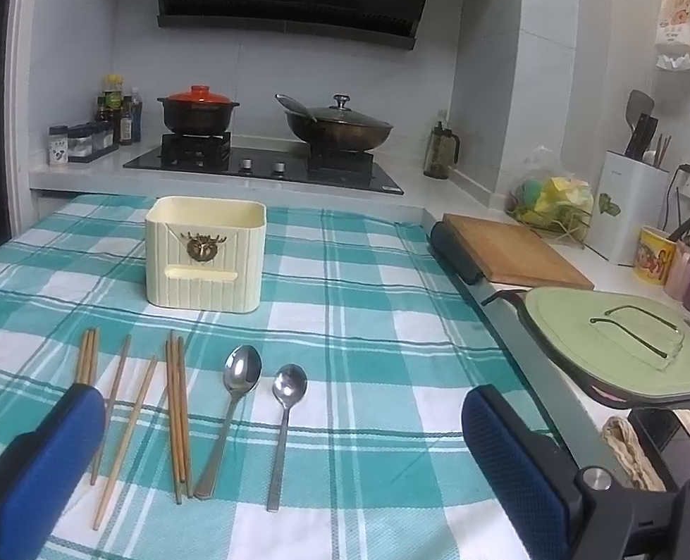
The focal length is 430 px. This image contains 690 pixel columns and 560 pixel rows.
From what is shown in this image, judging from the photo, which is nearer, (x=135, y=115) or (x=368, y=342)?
(x=368, y=342)

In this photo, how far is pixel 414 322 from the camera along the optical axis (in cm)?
63.5

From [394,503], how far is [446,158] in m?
1.272

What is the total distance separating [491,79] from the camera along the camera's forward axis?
113.5 centimetres

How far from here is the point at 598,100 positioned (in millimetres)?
906

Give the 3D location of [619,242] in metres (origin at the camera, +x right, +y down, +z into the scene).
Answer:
(0.647, -0.076, 0.865)

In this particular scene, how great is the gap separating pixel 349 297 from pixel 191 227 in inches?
10.68

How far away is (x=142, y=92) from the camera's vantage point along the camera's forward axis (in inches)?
52.90

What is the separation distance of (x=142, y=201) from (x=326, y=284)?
1.725ft

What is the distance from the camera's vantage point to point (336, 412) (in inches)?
17.21

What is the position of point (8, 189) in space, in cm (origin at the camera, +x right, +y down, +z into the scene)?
(-84.1, -22.4, 83.2)

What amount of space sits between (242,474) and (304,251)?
527 mm

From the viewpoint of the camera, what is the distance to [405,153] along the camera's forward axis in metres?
1.550

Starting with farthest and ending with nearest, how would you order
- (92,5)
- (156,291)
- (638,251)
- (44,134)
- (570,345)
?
(92,5)
(44,134)
(638,251)
(156,291)
(570,345)

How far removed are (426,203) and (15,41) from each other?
3.637 ft

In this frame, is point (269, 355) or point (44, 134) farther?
point (44, 134)

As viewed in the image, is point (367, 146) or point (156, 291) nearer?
point (156, 291)

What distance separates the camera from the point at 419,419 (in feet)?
1.460

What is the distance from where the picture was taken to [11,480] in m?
0.060

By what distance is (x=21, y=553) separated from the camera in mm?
54

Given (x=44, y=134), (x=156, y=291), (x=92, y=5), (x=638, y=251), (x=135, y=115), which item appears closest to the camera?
(x=156, y=291)

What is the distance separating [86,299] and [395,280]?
1.658ft

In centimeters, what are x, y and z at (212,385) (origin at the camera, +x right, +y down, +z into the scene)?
(-13.9, 11.4, 43.8)
